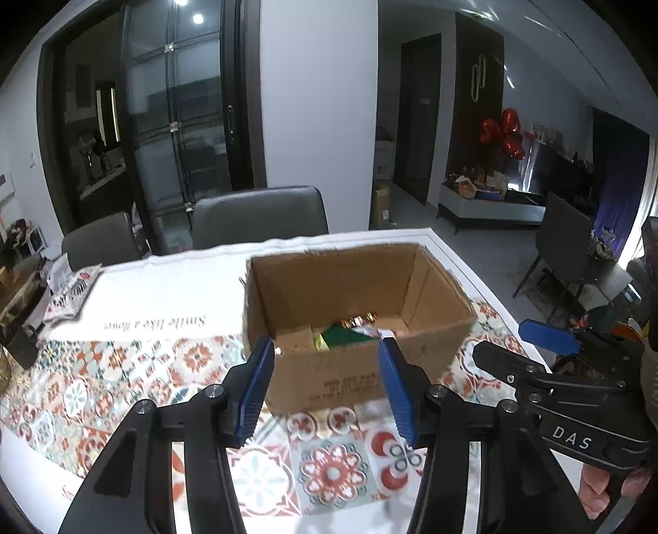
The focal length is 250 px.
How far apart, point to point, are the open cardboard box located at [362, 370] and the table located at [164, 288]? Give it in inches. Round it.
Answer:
19 inches
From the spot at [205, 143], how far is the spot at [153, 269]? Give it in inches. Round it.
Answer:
38 inches
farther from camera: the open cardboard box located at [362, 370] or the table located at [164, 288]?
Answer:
the table
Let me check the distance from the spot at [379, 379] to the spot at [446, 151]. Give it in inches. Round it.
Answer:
101 inches
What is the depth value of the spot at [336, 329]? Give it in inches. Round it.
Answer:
15 inches
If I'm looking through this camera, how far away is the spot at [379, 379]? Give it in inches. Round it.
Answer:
10 inches
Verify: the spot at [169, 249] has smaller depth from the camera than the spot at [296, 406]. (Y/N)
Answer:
N
